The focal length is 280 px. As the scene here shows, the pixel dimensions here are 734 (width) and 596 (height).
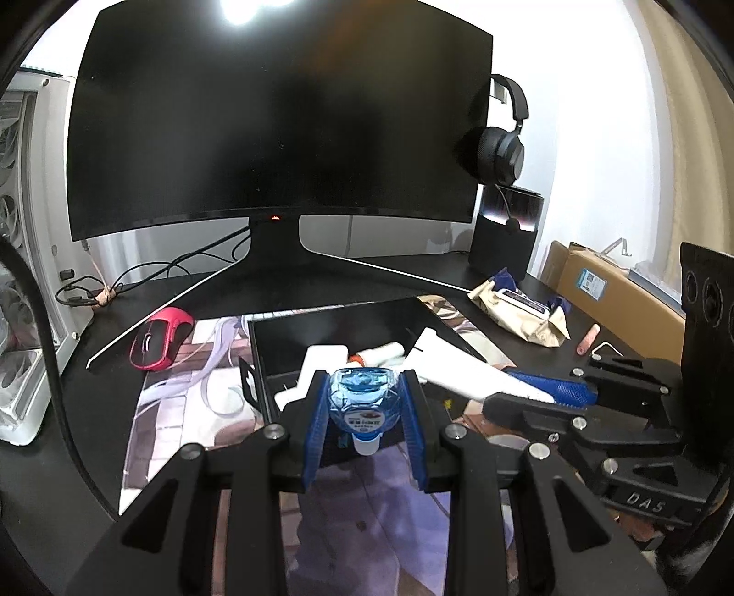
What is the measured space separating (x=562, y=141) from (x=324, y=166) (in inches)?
22.42

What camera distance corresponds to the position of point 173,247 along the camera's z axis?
464 millimetres

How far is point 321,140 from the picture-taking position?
0.292m

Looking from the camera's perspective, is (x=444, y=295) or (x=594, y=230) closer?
(x=444, y=295)

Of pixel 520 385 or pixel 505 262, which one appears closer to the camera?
pixel 520 385

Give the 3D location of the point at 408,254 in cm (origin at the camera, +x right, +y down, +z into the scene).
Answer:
(10.5, -12.1, 66.3)

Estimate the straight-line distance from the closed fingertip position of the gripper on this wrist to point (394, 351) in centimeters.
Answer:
16.9

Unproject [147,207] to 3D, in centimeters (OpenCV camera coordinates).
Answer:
(-26.1, -11.7, 24.9)

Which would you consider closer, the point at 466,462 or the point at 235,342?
the point at 466,462

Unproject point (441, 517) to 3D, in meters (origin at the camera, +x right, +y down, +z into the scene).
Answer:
(0.057, 0.157, 0.158)

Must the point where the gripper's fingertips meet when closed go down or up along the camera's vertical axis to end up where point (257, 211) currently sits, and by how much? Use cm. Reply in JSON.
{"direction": "up", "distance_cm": 14.7}

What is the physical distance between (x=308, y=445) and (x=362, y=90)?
1.196 feet

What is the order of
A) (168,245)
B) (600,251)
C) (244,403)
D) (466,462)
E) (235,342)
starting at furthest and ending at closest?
(600,251) → (168,245) → (235,342) → (244,403) → (466,462)

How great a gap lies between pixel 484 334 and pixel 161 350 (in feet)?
1.355

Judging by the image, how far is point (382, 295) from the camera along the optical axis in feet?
1.477

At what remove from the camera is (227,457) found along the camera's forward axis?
7.0 cm

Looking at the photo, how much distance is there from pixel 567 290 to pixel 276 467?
0.653m

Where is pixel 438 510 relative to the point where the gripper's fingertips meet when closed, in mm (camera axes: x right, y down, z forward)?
(55, 119, 34)

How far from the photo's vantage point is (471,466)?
0.062m

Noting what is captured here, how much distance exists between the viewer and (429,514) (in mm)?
162

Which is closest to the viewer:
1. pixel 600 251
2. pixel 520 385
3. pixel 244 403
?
pixel 520 385

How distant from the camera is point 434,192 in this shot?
0.378 m

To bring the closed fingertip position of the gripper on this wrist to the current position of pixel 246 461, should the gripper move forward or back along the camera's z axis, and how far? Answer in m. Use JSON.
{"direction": "back", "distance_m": 0.067}

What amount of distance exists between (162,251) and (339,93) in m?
0.452

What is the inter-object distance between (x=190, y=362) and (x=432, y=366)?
27.3cm

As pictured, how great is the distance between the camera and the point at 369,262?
1.885 feet

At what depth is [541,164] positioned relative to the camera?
513 mm
